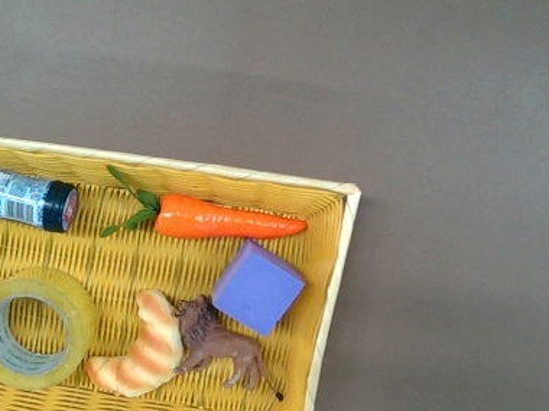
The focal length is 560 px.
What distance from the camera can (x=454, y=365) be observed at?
1.901 ft

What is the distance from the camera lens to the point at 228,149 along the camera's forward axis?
54.8 centimetres

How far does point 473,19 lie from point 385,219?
203mm

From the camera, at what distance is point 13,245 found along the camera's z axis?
546mm

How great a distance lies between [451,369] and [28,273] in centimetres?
44.5

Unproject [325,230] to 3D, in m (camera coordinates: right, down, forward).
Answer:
(0.047, 0.024, 0.525)

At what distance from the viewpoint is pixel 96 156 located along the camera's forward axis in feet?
1.569

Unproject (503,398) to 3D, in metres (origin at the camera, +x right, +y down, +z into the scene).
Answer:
(0.240, 0.204, 0.585)

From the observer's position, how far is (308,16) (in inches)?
21.25

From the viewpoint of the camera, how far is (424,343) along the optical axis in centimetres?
57.6

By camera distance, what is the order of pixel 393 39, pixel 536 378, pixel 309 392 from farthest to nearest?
pixel 536 378 > pixel 393 39 > pixel 309 392

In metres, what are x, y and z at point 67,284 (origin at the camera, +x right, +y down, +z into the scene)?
(-0.206, 0.079, 0.539)

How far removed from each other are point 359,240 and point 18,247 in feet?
1.124

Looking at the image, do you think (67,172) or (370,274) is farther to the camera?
(370,274)

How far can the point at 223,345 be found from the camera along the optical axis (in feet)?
1.759

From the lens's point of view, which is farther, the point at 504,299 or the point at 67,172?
the point at 504,299

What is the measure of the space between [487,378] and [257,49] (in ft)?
1.335

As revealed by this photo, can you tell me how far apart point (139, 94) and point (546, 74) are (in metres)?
0.387

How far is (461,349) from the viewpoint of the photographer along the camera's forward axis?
1.896 ft

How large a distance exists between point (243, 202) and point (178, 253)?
0.085 m

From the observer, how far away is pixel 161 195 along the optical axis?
1.760 ft

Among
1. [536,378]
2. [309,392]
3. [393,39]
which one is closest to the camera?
[309,392]
